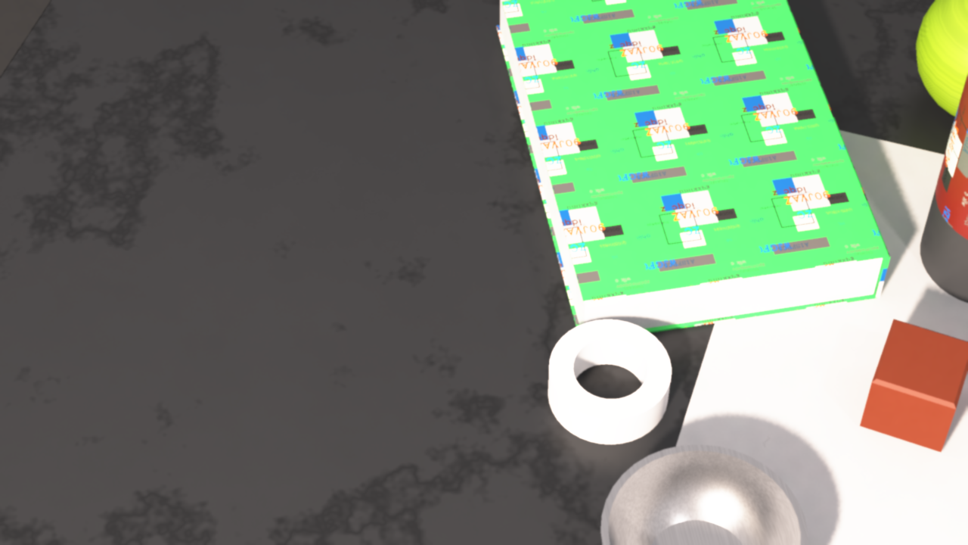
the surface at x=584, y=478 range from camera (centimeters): 81.0
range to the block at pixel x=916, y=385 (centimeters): 79.5
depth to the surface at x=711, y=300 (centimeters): 84.9
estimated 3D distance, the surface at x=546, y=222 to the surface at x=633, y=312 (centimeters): 7.5
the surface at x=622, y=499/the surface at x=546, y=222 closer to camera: surface at x=622, y=499
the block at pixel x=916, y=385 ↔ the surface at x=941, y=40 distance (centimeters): 18.9
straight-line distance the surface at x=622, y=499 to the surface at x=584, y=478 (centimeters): 3.7
